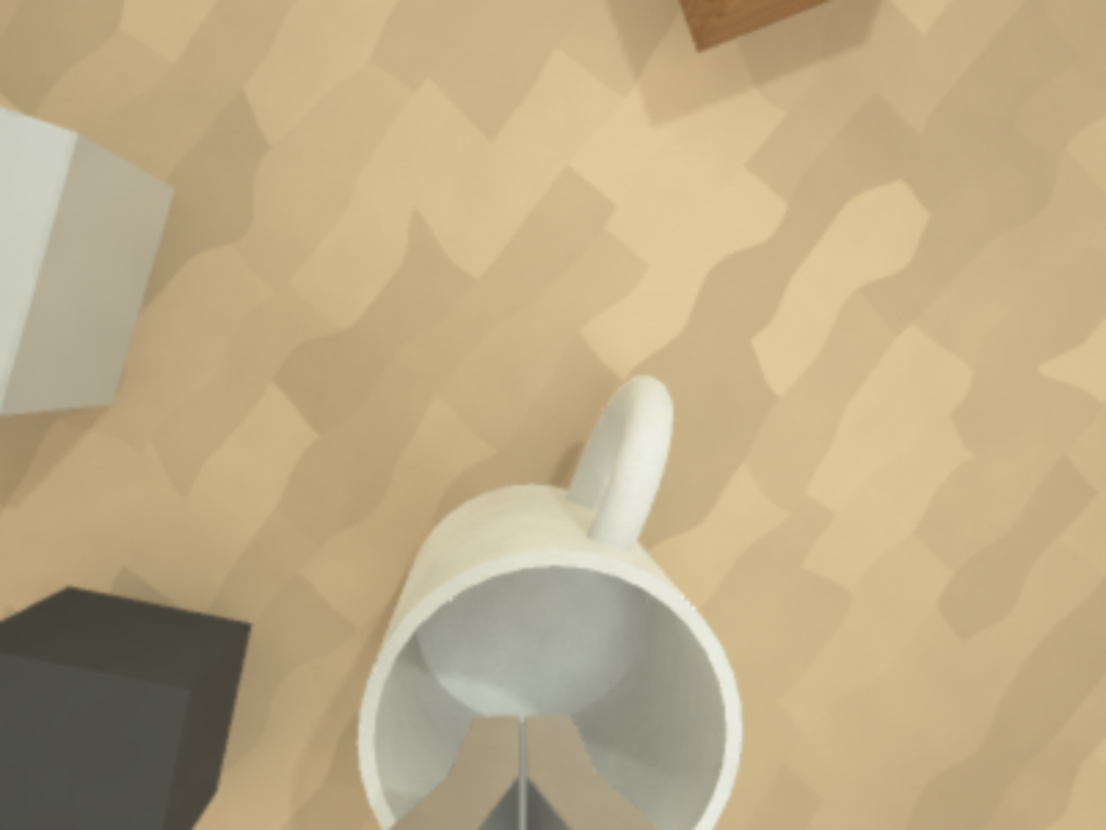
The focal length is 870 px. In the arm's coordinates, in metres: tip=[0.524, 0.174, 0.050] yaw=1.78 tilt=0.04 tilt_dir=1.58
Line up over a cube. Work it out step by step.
Cube: pixel (84, 740)
Spot straight below the gripper: (504, 545)
Error right in the image ≈ -0.098 m
Error up in the image ≈ -0.034 m
Image right, in the arm's axes = (cos(yaw), sin(yaw)) = (cos(1.78), sin(1.78)) = (-0.208, 0.978)
Image up, in the arm's axes = (-sin(yaw), cos(yaw)) = (-0.978, -0.208)
Move = error right × image right + error up × image up = -0.098 × (-0.208, 0.978) + (-0.034) × (-0.978, -0.208) = (0.054, -0.089) m
Target = tip + move = (0.524, 0.174) + (0.054, -0.089) = (0.578, 0.085) m
Distance to move = √(0.054² + (-0.089)²) = 0.104 m
Already lined up (within 0.02 m)? 0.104 ≥ 0.02, so no
